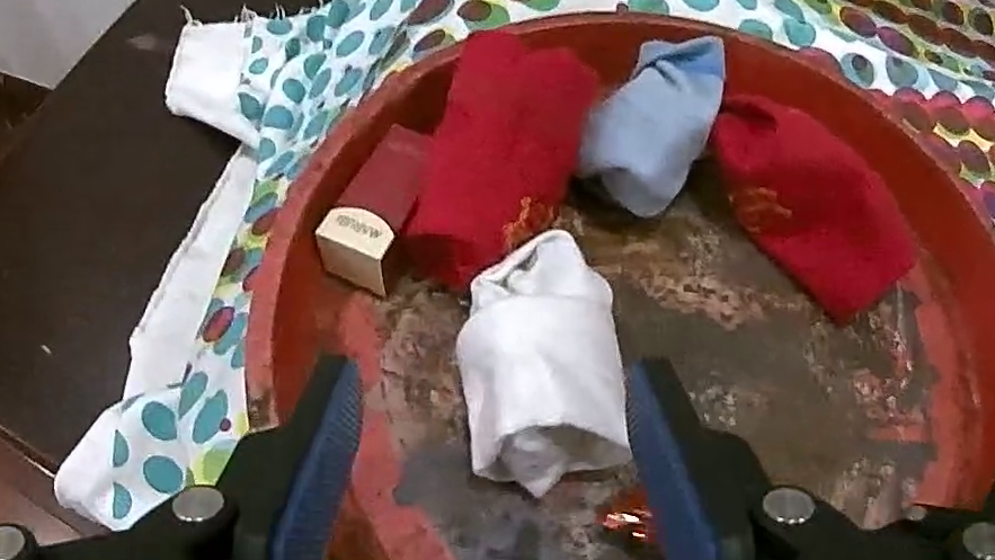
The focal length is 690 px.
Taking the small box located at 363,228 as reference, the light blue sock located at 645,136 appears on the right side in the photo.
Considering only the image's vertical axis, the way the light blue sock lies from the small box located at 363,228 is up.
